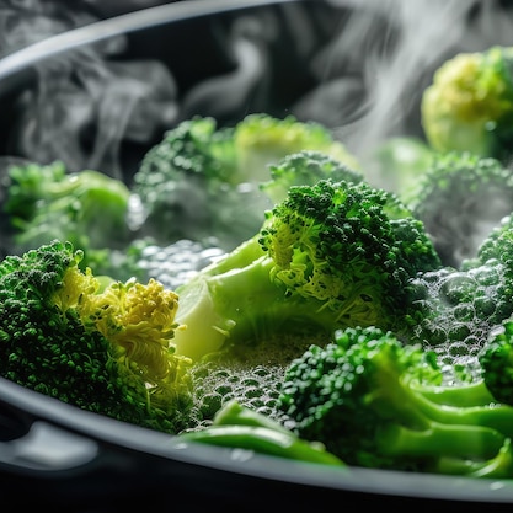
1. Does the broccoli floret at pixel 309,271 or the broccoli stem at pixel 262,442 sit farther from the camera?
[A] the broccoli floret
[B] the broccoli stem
A
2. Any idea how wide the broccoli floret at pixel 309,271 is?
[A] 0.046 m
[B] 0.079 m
A
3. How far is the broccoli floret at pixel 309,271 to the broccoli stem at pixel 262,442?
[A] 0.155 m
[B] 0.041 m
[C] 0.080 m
C
